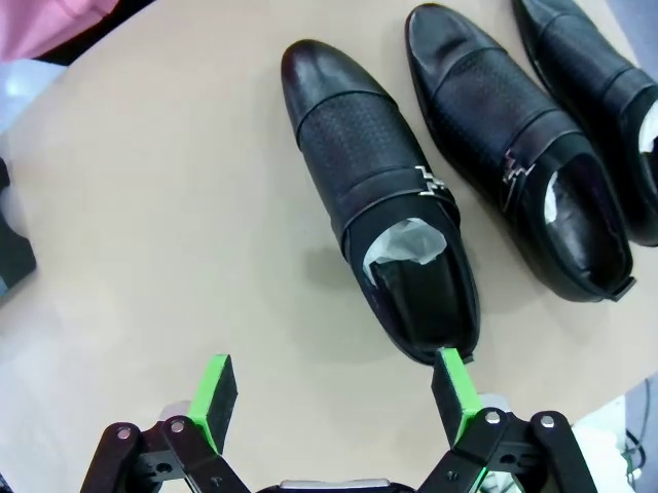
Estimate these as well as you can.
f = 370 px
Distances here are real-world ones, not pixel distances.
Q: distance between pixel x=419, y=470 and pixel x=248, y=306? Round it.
roughly 25 centimeters
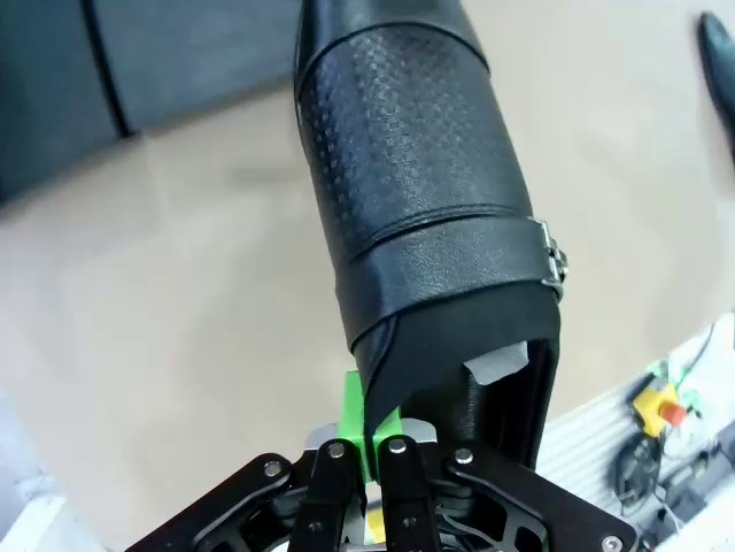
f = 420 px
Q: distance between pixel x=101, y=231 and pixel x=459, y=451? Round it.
roughly 34 centimeters
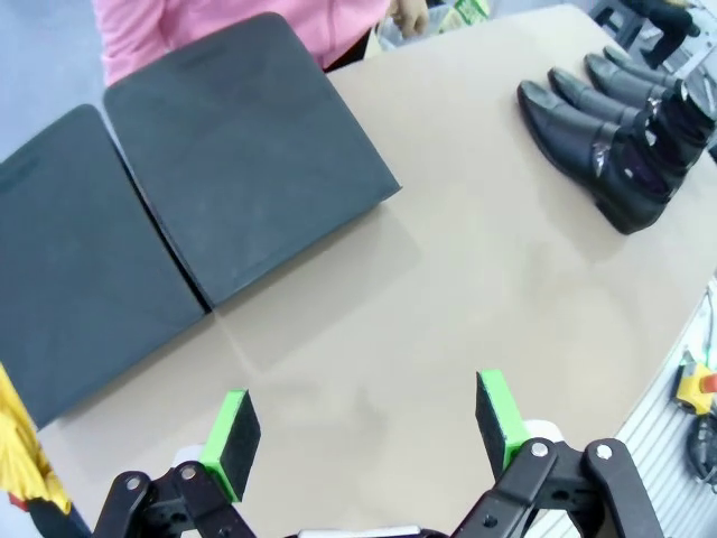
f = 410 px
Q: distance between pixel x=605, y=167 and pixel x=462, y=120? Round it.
roughly 20 centimeters
